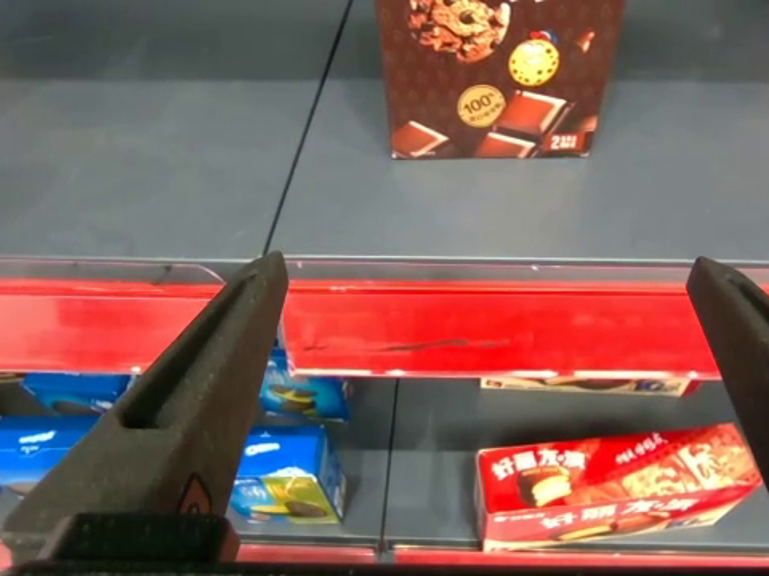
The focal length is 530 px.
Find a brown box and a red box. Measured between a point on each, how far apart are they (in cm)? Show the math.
Brown box: at (497, 63), depth ≈ 19.9 cm
Red box: at (660, 480), depth ≈ 42.7 cm
Difference across the image ≈ 28.8 cm
Depth difference = 42.7 − 19.9 = 22.8 cm
Straight-line distance = √(difference across the image² + depth difference²) = √(28.8² + 22.8²) = 36.7 cm
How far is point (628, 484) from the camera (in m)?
0.426
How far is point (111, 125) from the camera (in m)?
0.257
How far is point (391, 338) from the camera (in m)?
0.200
